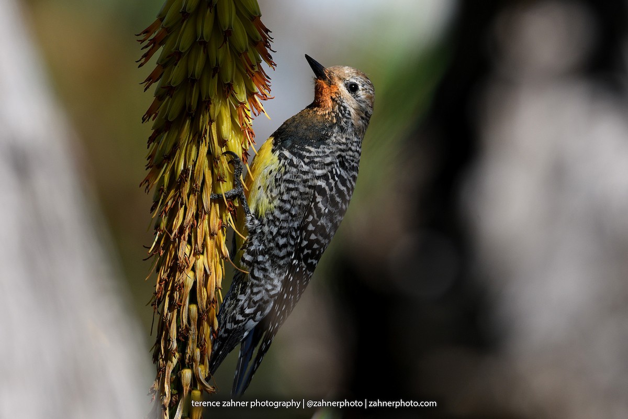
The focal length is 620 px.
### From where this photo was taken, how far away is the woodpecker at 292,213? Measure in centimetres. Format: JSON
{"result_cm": 34.0}

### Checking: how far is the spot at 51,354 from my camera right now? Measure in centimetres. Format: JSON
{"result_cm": 17.7}

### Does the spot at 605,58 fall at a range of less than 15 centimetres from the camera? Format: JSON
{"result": false}

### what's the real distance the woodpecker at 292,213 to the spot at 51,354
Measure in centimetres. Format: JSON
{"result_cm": 17.9}

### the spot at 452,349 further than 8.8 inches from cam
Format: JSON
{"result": true}

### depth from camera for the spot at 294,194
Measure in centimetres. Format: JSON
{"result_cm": 33.8}

